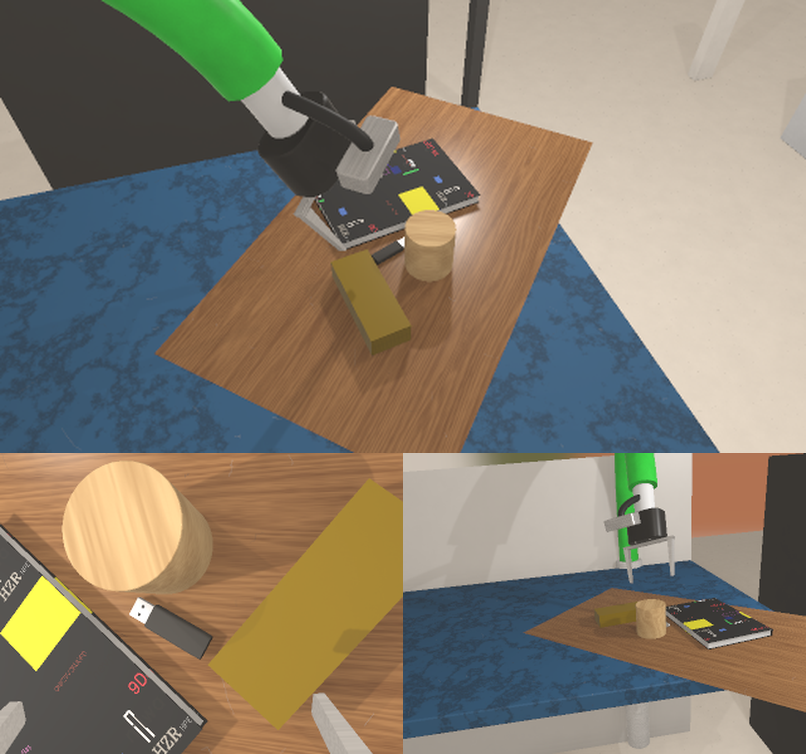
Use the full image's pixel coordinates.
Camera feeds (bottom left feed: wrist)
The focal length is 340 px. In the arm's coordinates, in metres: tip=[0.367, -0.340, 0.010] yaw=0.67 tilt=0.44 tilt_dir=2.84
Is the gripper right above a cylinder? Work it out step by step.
Cylinder: at (134, 531)
Going straight down, the gripper lands at: (219, 662)
Offset right in the picture ≈ -0.024 m
Offset up in the picture ≈ 0.065 m
Picture right, in the arm's axes = (cos(yaw), sin(yaw)) = (cos(0.67), sin(0.67)) = (0.784, 0.621)
Picture up, in the arm's axes = (-sin(yaw), cos(yaw)) = (-0.621, 0.784)
Move = offset right × picture right + offset up × picture up = -0.024 × (0.784, 0.621) + 0.065 × (-0.621, 0.784) = (-0.059, 0.036) m
Goal = tip + move = (0.367, -0.340) + (-0.059, 0.036) = (0.308, -0.304) m
Distance to move = √((-0.059)² + 0.036²) = 0.069 m
Lined up (within 0.02 m)? 0.069 ≥ 0.02, so no
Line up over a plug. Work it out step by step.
Plug: at (172, 628)
Going straight down, the gripper lands at: (219, 662)
Offset right in the picture ≈ -0.026 m
Offset up in the picture ≈ 0.020 m
Picture right, in the arm's axes = (cos(yaw), sin(yaw)) = (cos(0.67), sin(0.67)) = (0.784, 0.621)
Picture up, in the arm's axes = (-sin(yaw), cos(yaw)) = (-0.621, 0.784)
Move = offset right × picture right + offset up × picture up = -0.026 × (0.784, 0.621) + 0.020 × (-0.621, 0.784) = (-0.033, 0.000) m
Goal = tip + move = (0.367, -0.340) + (-0.033, 0.000) = (0.334, -0.340) m
Distance to move = √((-0.033)² + 0.000²) = 0.033 m
Lined up already (within 0.02 m)? 0.033 ≥ 0.02, so no
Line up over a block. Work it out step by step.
Block: at (329, 601)
Going straight down, the gripper lands at: (219, 662)
Offset right in the picture ≈ 0.058 m
Offset up in the picture ≈ 0.033 m
Picture right, in the arm's axes = (cos(yaw), sin(yaw)) = (cos(0.67), sin(0.67)) = (0.784, 0.621)
Picture up, in the arm's axes = (-sin(yaw), cos(yaw)) = (-0.621, 0.784)
Move = offset right × picture right + offset up × picture up = 0.058 × (0.784, 0.621) + 0.033 × (-0.621, 0.784) = (0.025, 0.062) m
Goal = tip + move = (0.367, -0.340) + (0.025, 0.062) = (0.392, -0.278) m
Distance to move = √(0.025² + 0.062²) = 0.067 m
Lined up already (within 0.02 m)? 0.067 ≥ 0.02, so no
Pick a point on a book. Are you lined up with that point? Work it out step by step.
Book: at (63, 685)
Going straight down, the gripper lands at: (219, 662)
Offset right in the picture ≈ -0.093 m
Offset up in the picture ≈ -0.014 m
Picture right, in the arm's axes = (cos(yaw), sin(yaw)) = (cos(0.67), sin(0.67)) = (0.784, 0.621)
Picture up, in the arm's axes = (-sin(yaw), cos(yaw)) = (-0.621, 0.784)
Move = offset right × picture right + offset up × picture up = -0.093 × (0.784, 0.621) + (-0.014) × (-0.621, 0.784) = (-0.064, -0.069) m
Goal = tip + move = (0.367, -0.340) + (-0.064, -0.069) = (0.303, -0.409) m
Distance to move = √((-0.064)² + (-0.069)²) = 0.094 m
Lined up (within 0.02 m)? 0.094 ≥ 0.02, so no
